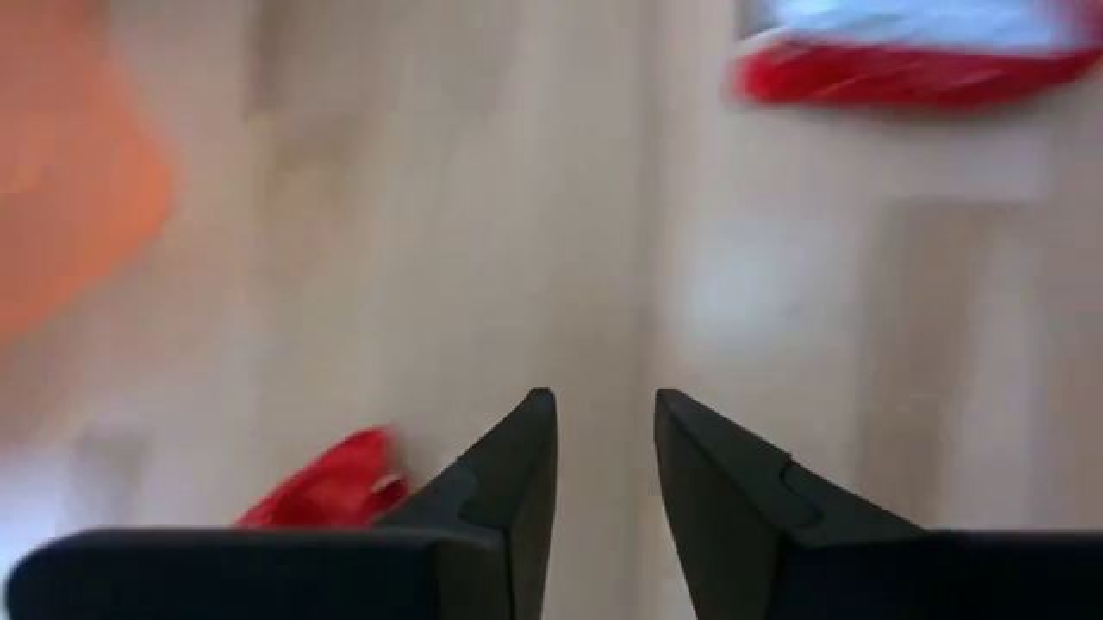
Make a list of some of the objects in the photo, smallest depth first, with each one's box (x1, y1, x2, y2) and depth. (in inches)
1. red plastic wrapper: [734, 0, 1103, 110], 5.0 in
2. red plastic wrapper: [236, 427, 410, 529], 5.6 in
3. orange plastic object: [0, 0, 171, 343], 6.5 in

